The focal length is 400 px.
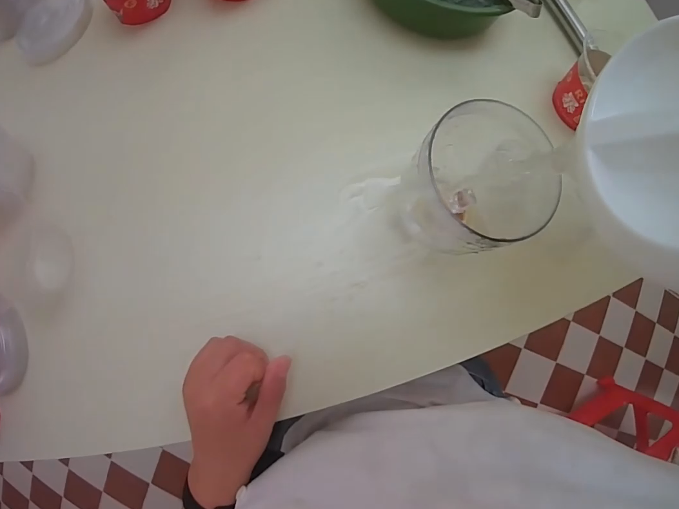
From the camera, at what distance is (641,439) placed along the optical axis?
92.5 cm

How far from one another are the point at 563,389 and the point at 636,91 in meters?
1.227

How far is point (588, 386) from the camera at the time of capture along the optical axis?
108.8cm

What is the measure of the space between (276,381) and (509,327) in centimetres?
20.5

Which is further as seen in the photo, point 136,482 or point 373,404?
point 136,482

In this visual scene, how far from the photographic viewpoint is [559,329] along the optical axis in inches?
43.24

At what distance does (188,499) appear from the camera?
26.7 centimetres

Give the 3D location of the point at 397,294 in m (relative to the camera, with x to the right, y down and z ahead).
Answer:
(0.047, 0.033, 0.320)

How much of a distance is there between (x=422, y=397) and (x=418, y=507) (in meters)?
0.170

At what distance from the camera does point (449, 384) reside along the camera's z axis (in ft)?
1.254

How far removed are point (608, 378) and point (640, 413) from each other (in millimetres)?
198

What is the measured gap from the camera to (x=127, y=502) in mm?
869

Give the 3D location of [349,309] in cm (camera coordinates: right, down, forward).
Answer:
(0.8, 4.5, 31.9)

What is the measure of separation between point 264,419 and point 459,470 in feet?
0.445

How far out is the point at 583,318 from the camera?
3.658 ft

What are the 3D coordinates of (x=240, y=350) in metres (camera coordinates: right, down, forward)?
(-0.068, 0.066, 0.261)

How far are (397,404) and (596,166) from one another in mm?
289

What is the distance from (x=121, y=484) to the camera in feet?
2.830

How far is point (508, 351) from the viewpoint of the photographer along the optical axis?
3.529 ft
